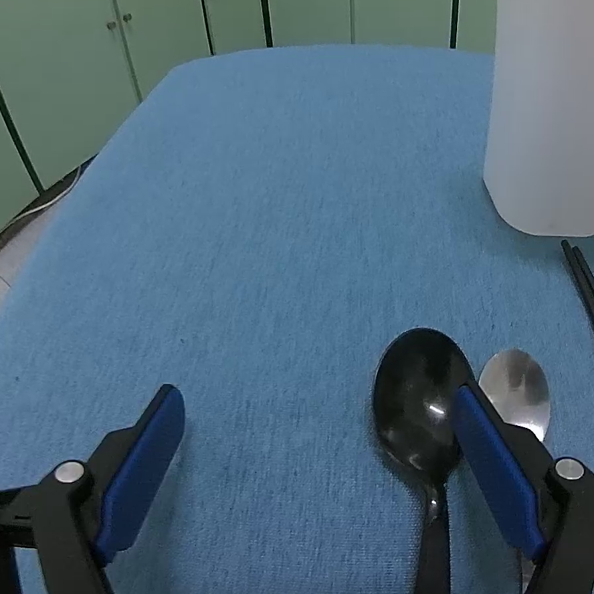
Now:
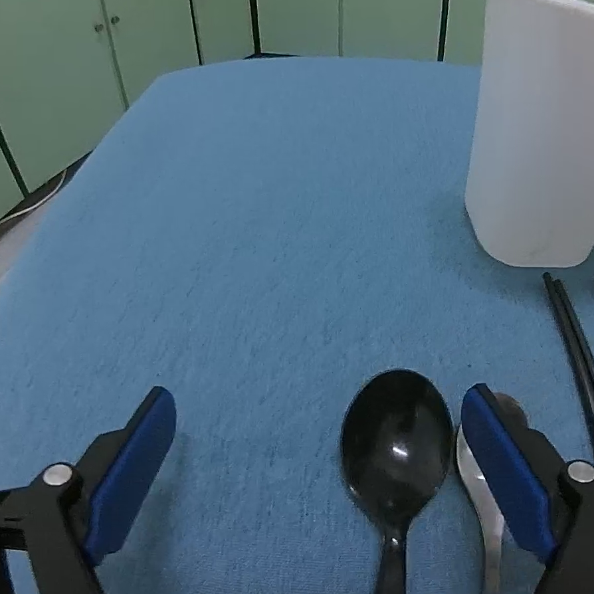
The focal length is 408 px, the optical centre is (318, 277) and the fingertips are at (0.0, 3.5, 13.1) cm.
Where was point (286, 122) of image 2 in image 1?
[299, 105]
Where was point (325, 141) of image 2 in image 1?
[339, 122]
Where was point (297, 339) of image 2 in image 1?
[321, 308]
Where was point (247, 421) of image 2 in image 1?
[272, 387]
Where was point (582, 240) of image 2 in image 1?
out of view
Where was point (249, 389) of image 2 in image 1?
[273, 356]
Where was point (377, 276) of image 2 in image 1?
[399, 247]
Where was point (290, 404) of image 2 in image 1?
[315, 369]
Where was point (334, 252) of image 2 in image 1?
[355, 227]
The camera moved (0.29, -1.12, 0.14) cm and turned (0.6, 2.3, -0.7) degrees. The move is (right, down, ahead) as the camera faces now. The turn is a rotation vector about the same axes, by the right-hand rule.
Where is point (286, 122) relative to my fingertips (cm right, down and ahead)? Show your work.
Match in image 1: (299, 105)
Lens distortion: too large to triangulate
Depth ≈ 27.8 cm
Right of the camera ≈ -2.3 cm
Down from the camera ≈ -11.2 cm
From the fingertips = (right, down, depth) - fingertips = (-2.3, -11.2, 27.8) - (0.0, 3.5, 13.1) = (-2.3, -14.7, 14.7) cm
If I closed now, would that point be between the fingertips? no
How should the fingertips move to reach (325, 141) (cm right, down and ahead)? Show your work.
Match in image 1: (339, 122)
Lens distortion: too large to triangulate
Depth ≈ 25.7 cm
Right of the camera ≈ 0.4 cm
Down from the camera ≈ -8.9 cm
From the fingertips = (right, down, depth) - fingertips = (0.4, -8.9, 25.7) - (0.0, 3.5, 13.1) = (0.4, -12.4, 12.6) cm
If I closed now, would that point be between the fingertips? no
